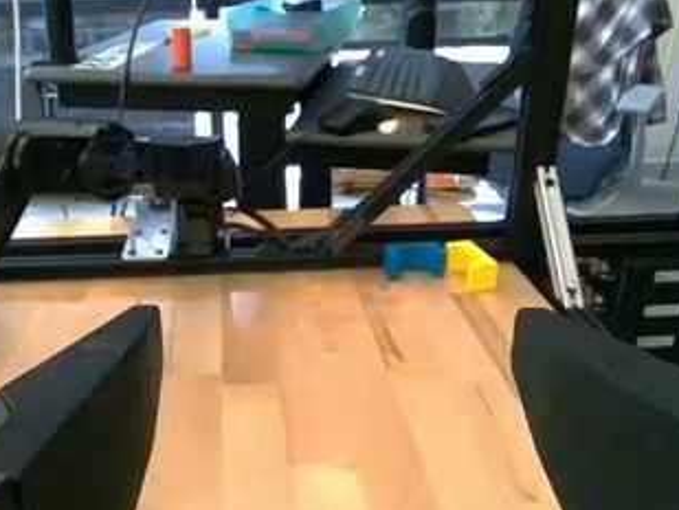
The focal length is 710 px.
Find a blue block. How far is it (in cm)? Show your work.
Location: (405, 256)
Edges: (383, 261), (444, 258)
Size in pixels = sqrt((444 - 383)^2 + (261 - 258)^2) = 61 px
Physical size ≈ 6.7 cm
Distance from the camera = focal length * physical size / size in pixels = 710 * 6.7 / 61 = 78.0 cm
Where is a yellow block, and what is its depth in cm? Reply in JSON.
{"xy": [466, 260], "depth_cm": 75.7}
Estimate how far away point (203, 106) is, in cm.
108.8
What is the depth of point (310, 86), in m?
1.138
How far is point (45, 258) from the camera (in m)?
0.794
